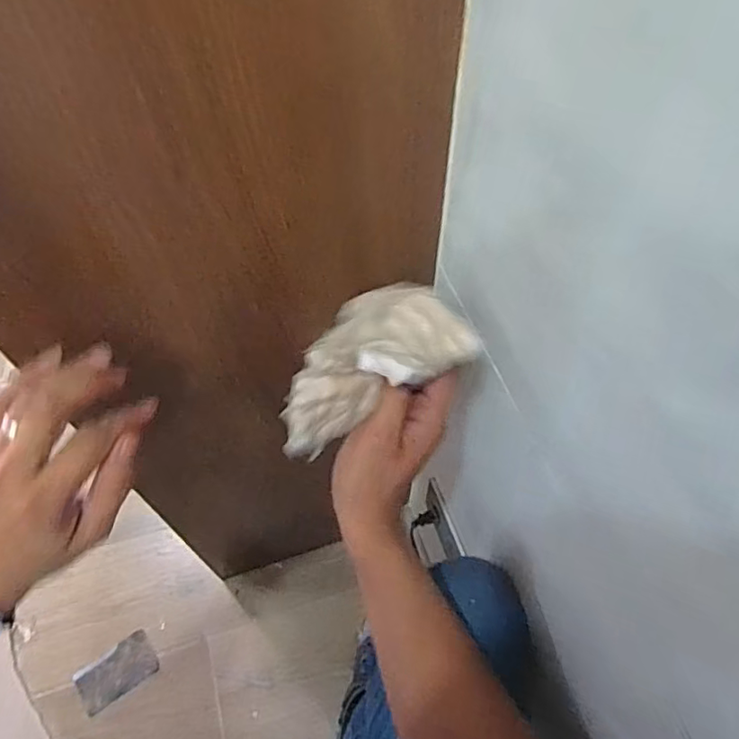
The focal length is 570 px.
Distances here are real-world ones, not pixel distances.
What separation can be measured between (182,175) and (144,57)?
70 mm

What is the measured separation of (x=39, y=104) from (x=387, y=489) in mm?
295

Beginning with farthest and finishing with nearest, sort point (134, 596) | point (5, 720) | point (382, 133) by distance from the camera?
point (134, 596) > point (5, 720) > point (382, 133)

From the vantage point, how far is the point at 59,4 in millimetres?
251

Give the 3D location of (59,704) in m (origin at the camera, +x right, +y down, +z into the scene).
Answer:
(-0.468, 0.506, 0.868)

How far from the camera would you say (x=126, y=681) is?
2.920 feet

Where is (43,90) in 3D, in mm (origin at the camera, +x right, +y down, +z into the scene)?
(-157, -135, 277)

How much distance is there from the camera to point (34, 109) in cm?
28.3

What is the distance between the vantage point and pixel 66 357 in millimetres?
373

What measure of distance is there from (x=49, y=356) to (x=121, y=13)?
8.21 inches

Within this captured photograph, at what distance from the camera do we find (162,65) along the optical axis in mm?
287

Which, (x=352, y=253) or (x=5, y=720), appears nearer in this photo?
(x=352, y=253)

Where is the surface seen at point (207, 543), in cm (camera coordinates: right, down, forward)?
(-27.4, 29.3, 96.7)

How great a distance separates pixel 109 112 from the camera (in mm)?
297

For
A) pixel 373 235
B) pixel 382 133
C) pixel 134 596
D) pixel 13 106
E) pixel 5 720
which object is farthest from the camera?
pixel 134 596

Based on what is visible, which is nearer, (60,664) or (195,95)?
(195,95)

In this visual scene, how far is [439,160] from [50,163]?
0.24m

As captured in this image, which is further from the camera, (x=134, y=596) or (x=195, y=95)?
(x=134, y=596)

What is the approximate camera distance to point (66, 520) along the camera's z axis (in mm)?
346

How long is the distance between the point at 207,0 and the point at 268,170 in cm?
9.8

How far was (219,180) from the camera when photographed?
0.35 m

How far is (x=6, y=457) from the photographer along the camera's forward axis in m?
0.33

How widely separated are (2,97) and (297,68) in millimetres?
144
